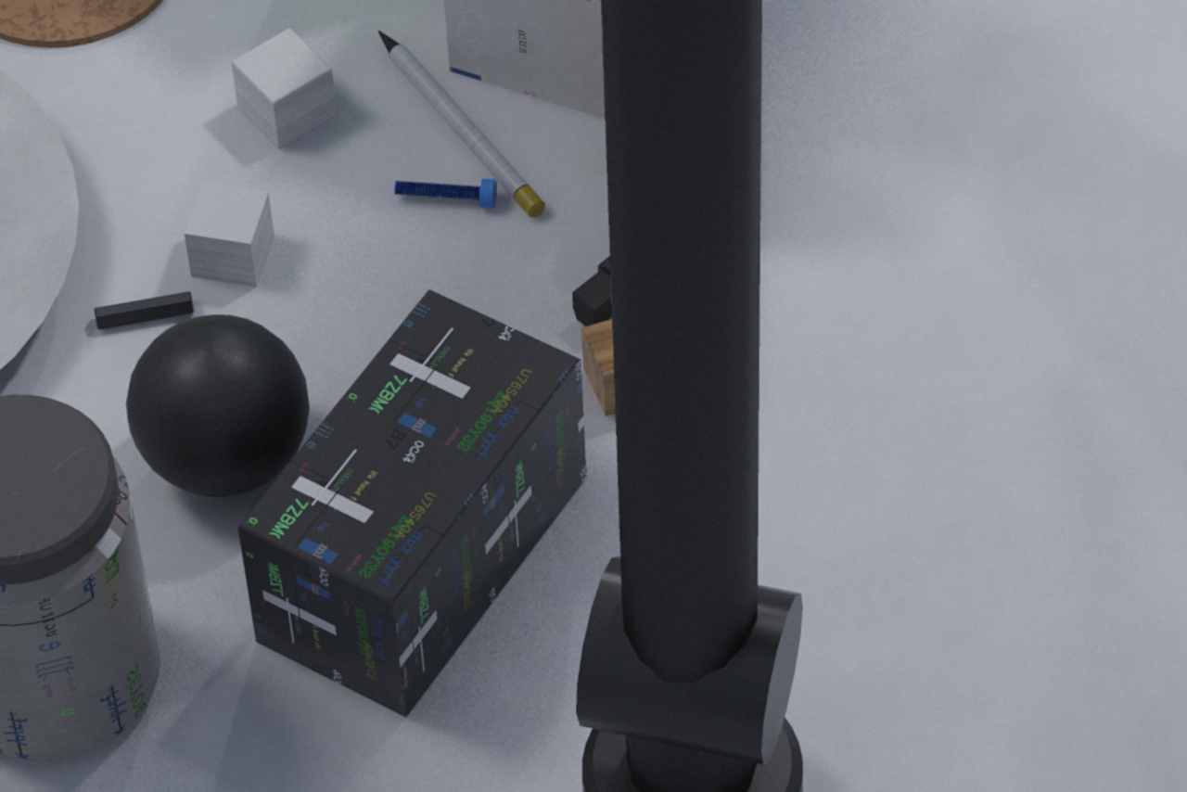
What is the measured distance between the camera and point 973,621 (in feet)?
5.075

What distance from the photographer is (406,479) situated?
150.3 centimetres

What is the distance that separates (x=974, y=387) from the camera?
1.612m

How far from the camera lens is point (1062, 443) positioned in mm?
1595

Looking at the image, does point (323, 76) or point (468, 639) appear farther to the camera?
point (323, 76)

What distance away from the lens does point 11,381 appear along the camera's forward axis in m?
1.626

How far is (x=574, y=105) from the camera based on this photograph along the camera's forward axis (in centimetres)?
169.9

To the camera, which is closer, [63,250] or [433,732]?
[433,732]

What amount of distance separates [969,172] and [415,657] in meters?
0.320

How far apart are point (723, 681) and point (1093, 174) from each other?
36.5 cm

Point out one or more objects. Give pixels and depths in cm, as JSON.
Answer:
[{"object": "pen", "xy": [464, 127], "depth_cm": 168.7}, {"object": "box", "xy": [414, 502], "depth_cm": 149.7}]

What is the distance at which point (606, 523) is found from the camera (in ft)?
5.178

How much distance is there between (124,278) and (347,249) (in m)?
0.086

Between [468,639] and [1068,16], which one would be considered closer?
[468,639]

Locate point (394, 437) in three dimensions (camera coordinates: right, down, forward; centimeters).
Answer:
(-7.0, 1.4, 151.5)

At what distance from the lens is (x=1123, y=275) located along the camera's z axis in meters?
1.643

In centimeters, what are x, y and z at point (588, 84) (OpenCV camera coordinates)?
(-0.2, -12.2, 168.6)

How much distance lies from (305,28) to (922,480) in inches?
13.02
